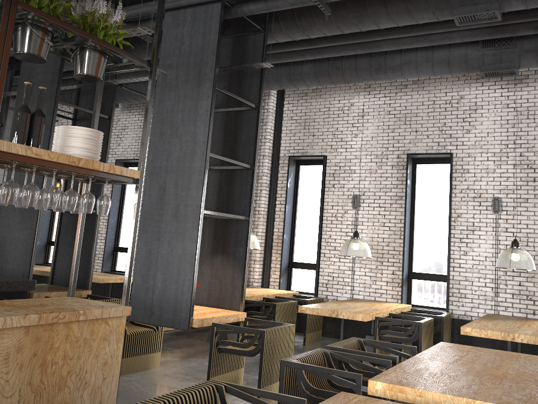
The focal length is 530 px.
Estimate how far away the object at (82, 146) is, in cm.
388.1
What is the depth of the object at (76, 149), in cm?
387.9
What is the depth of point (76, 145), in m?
3.865
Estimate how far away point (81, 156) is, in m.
3.847
